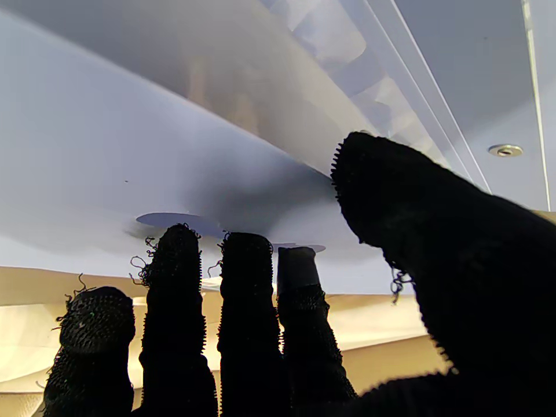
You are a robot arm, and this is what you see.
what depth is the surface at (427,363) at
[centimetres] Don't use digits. forty-six centimetres
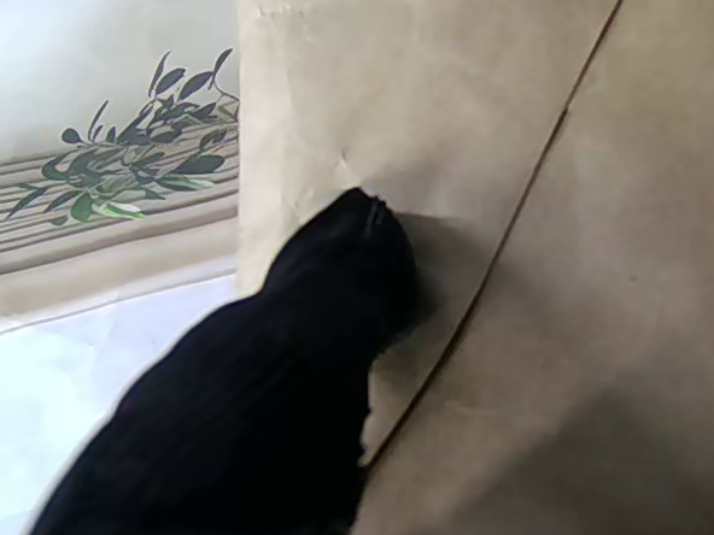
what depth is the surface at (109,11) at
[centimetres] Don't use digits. one hundred centimetres
